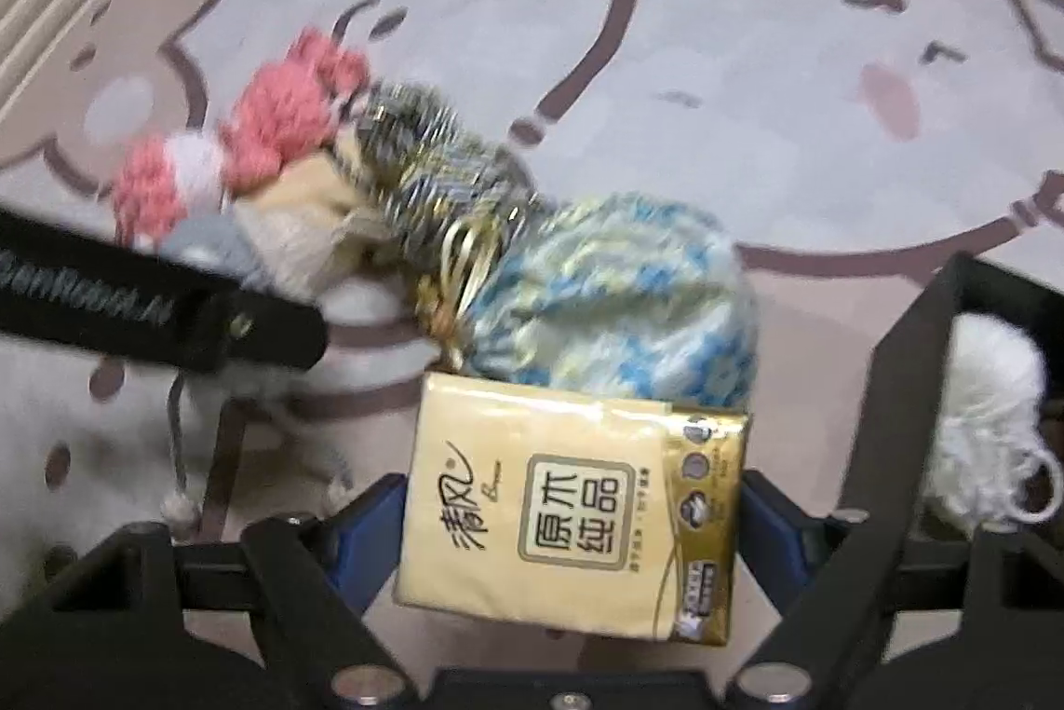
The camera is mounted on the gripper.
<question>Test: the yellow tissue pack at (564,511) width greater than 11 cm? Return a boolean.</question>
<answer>false</answer>
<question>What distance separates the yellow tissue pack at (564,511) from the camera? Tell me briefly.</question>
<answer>The yellow tissue pack at (564,511) has a depth from the camera of 13.1 cm.</answer>
